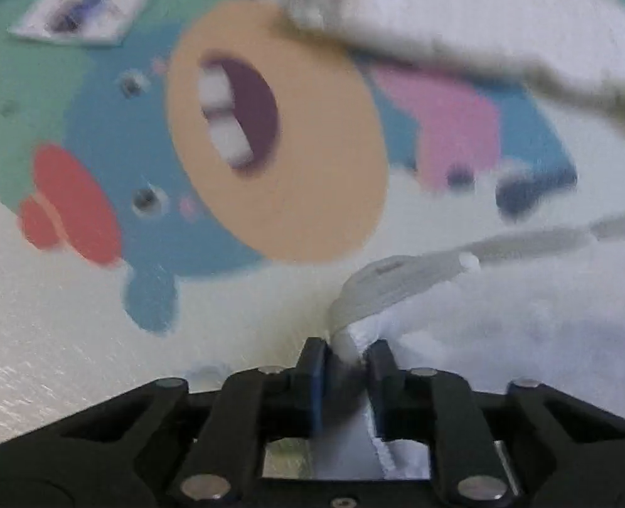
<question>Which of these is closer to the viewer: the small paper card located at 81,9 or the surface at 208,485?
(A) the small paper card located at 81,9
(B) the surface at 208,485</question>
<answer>(B)</answer>
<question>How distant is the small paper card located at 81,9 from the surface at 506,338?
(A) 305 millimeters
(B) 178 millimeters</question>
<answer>(A)</answer>
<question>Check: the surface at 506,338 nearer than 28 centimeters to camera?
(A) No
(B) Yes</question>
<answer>(B)</answer>
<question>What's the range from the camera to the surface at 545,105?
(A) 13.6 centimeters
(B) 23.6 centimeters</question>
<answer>(B)</answer>
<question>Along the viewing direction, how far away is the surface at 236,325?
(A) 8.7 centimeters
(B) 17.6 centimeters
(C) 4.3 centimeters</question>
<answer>(B)</answer>
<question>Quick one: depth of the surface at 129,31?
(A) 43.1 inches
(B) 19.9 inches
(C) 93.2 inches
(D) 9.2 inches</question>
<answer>(D)</answer>
